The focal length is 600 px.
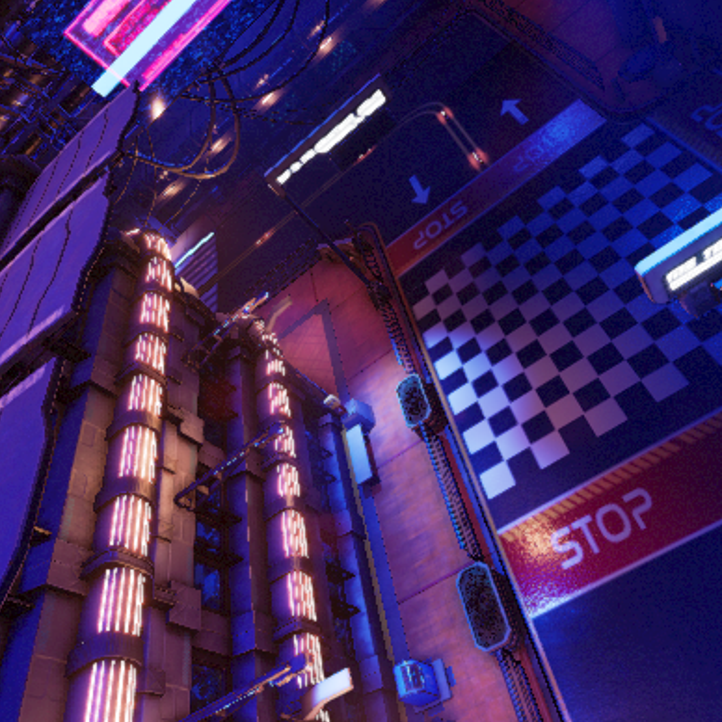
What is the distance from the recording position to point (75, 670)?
8.99 metres

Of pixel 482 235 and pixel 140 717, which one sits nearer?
pixel 140 717

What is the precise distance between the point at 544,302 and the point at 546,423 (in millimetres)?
4889

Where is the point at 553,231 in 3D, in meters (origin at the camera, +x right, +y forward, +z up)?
(7.25, 22.30, 4.74)

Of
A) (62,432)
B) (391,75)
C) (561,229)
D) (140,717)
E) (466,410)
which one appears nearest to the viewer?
(140,717)

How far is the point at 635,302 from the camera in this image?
18.2 meters

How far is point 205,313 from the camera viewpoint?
19.3 metres

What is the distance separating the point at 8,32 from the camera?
1921 cm

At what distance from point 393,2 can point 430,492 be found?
1410 inches

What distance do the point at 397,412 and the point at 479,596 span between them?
27.3 feet

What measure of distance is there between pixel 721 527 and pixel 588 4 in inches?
1035

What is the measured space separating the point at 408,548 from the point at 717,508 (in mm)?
8697

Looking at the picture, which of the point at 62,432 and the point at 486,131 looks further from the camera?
the point at 486,131

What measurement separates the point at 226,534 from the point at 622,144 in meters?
19.8

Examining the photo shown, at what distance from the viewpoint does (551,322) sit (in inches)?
782

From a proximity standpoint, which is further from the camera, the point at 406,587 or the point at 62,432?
the point at 406,587

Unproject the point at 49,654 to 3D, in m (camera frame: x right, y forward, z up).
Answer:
(-4.79, 9.12, -4.55)

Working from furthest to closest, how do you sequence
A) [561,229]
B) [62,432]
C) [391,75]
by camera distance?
[391,75] > [561,229] > [62,432]

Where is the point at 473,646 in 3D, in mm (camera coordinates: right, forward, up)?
(3007, 15020, -7570)

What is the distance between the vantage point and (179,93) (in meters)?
20.9

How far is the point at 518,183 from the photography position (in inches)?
995

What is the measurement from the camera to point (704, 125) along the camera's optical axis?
2054cm

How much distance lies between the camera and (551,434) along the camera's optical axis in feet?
57.1
